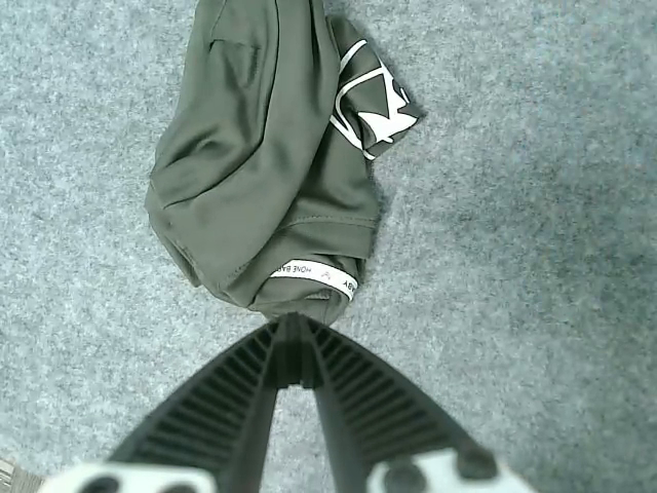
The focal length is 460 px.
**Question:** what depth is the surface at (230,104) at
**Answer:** 24.0 cm

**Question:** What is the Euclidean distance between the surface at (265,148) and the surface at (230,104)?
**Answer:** 3.0 cm

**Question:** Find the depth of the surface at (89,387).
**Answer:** 29.8 cm

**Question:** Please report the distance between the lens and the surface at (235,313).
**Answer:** 28.4 cm

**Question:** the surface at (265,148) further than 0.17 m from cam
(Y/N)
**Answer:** Y

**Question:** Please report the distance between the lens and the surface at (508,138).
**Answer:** 26.0 cm

